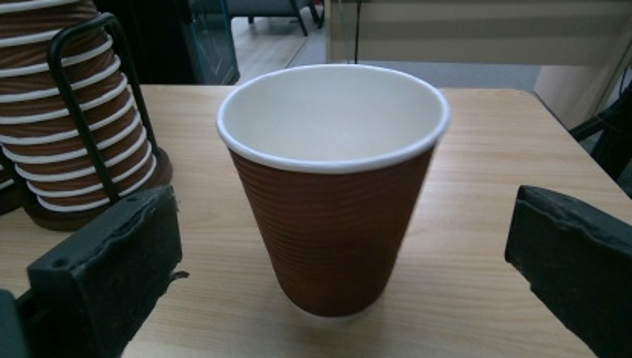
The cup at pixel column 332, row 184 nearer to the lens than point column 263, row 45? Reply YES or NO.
YES
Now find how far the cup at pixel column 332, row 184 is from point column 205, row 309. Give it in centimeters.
Around 12.4 cm, point to point.
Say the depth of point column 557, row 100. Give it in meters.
Its depth is about 1.666 m.
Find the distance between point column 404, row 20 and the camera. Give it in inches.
I'd say 54.5 in.
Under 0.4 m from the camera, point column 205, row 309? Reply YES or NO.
YES
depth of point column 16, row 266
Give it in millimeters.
Roughly 211 mm.
